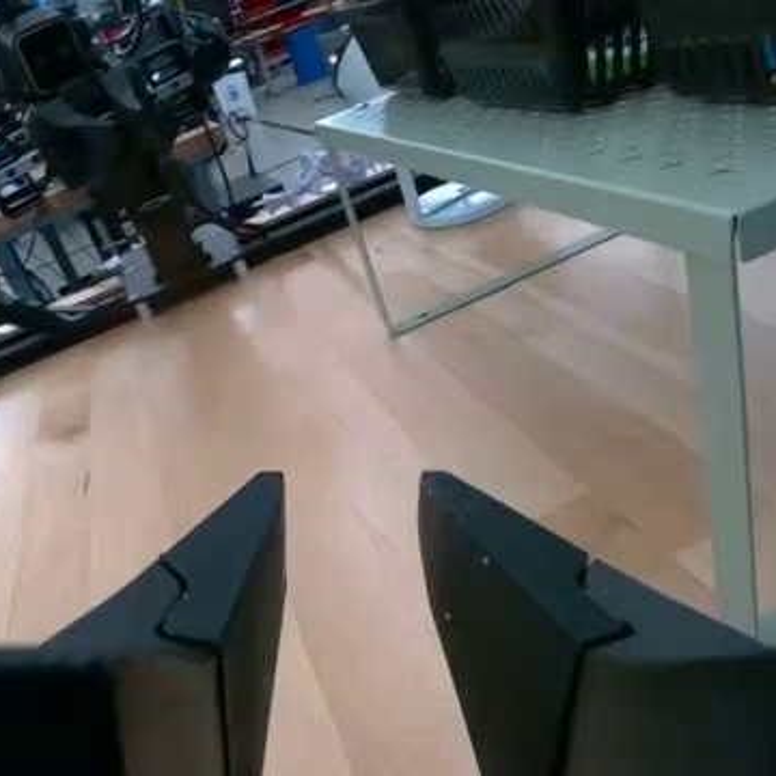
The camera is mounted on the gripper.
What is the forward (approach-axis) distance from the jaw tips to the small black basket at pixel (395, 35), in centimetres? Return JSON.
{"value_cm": 30.2}
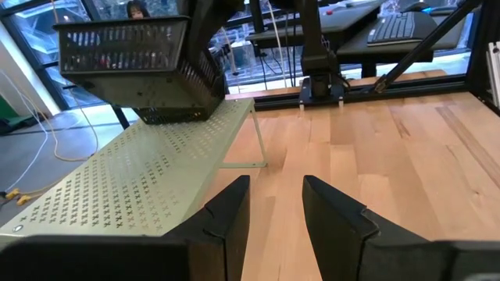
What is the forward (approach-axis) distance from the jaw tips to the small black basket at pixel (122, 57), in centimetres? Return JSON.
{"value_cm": 16.3}
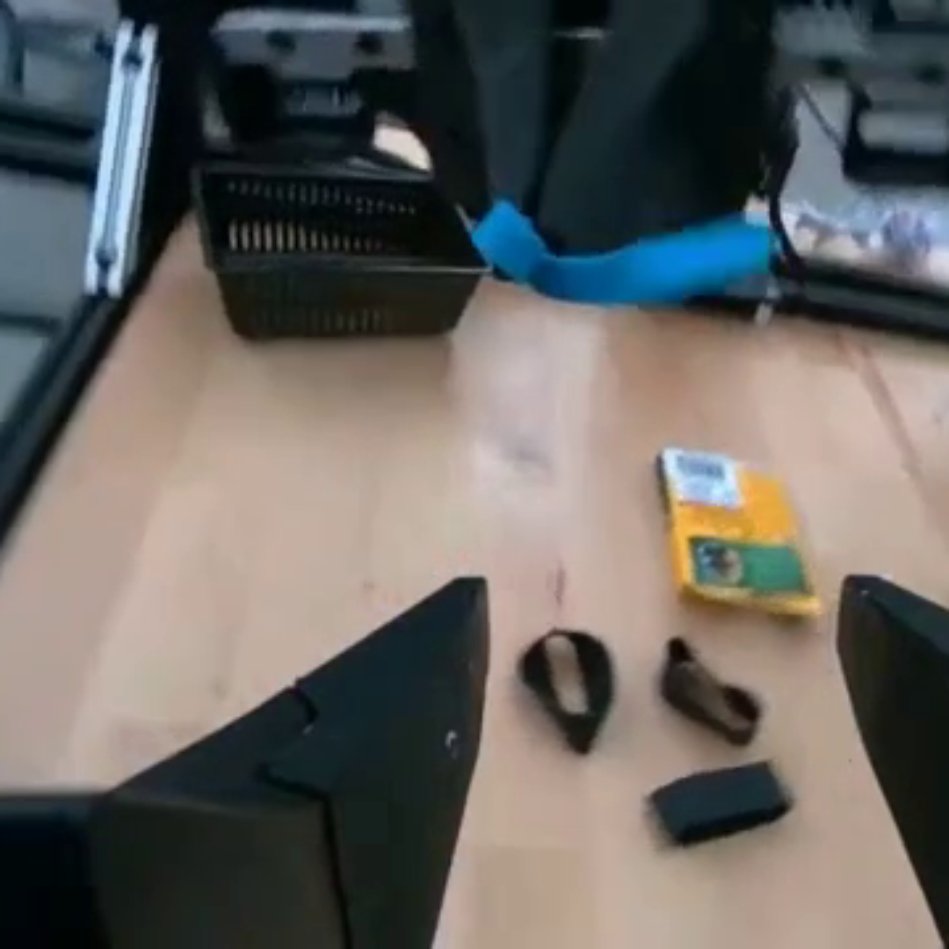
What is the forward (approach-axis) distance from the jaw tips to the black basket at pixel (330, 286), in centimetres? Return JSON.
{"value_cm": 37.8}
